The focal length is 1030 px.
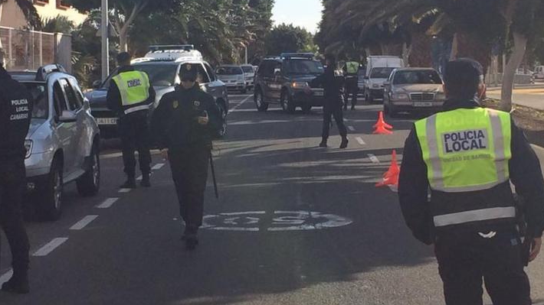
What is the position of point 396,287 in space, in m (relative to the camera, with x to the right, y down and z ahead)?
(0.97, 1.05, 8.06)

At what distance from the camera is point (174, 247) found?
988 centimetres

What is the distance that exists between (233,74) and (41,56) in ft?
84.6

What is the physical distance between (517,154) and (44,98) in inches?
336

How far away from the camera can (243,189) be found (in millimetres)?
14229

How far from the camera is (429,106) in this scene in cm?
3064

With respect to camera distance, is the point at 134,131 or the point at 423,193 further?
the point at 134,131

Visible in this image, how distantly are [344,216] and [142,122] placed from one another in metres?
4.15

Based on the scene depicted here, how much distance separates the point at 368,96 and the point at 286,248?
3482 cm

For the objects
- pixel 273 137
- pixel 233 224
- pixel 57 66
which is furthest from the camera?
pixel 273 137

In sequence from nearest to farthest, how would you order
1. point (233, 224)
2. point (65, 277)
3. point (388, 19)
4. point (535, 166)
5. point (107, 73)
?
point (535, 166), point (65, 277), point (233, 224), point (107, 73), point (388, 19)

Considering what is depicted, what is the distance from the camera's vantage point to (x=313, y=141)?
22.2 meters

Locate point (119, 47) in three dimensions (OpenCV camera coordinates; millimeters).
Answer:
(-7781, -5343, 52444)

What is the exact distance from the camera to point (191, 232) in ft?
32.0

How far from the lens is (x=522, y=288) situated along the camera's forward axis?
186 inches

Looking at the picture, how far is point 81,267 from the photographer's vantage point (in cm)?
894

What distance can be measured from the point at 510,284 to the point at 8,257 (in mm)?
5933

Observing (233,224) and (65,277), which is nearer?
(65,277)

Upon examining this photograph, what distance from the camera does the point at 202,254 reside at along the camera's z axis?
31.3ft

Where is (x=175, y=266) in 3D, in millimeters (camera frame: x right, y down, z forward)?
(-840, 989, 8955)

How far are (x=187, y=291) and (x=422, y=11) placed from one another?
31116 millimetres

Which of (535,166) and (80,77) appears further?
(80,77)

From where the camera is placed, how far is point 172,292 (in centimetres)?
793
